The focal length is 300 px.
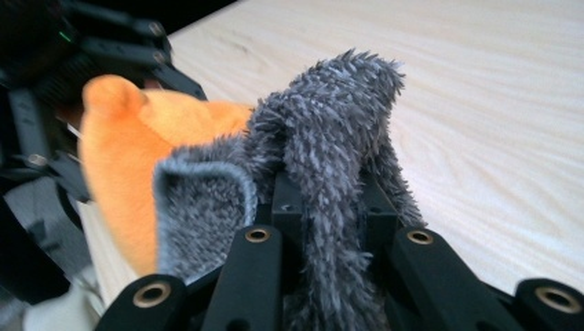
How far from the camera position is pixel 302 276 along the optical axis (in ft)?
0.24

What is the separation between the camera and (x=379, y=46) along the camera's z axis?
352 mm

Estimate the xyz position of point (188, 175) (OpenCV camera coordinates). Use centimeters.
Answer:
(-3.5, 0.4, 10.1)

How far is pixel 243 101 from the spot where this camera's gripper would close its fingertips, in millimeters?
246

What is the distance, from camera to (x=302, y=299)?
7.4 centimetres

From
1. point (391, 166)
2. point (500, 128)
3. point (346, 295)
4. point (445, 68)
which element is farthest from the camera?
point (445, 68)

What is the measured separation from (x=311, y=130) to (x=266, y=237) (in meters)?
0.03

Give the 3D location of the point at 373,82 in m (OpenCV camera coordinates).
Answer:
(0.024, -0.025, 0.088)

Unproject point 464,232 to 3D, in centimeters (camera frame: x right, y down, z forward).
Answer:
(10.6, 4.1, 18.2)

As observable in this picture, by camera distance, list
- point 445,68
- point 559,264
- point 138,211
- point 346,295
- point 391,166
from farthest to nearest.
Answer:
point 445,68 → point 559,264 → point 138,211 → point 391,166 → point 346,295

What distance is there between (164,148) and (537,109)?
27.3 cm

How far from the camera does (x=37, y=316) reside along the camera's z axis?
309mm

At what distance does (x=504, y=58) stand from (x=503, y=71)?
0.071ft

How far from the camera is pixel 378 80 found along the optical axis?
8.9cm

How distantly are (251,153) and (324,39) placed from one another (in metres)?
0.35

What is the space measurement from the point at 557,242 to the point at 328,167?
0.17 metres

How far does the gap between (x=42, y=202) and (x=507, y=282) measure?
1.79m

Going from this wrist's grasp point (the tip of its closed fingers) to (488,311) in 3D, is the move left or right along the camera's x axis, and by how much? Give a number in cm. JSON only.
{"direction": "right", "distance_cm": 2.3}

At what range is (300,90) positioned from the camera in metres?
0.09

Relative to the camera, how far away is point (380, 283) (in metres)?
0.07

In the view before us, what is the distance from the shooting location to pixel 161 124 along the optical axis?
0.13 meters

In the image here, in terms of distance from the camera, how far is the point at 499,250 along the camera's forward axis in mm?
171

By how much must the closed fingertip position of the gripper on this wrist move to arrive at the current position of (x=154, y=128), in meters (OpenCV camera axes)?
(-0.068, -0.022, 0.016)

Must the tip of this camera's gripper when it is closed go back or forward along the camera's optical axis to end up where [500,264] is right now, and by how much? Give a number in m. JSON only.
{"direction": "forward", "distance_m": 0.053}

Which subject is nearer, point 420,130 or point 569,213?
point 569,213

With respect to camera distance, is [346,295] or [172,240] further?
[172,240]

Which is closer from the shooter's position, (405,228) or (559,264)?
(405,228)
